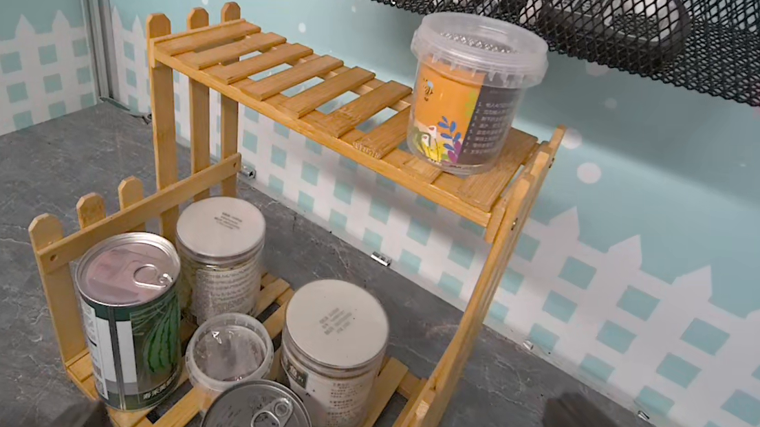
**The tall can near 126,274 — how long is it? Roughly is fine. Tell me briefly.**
close to 138 millimeters

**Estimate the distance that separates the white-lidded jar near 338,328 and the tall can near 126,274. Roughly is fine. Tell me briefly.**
roughly 169 millimeters

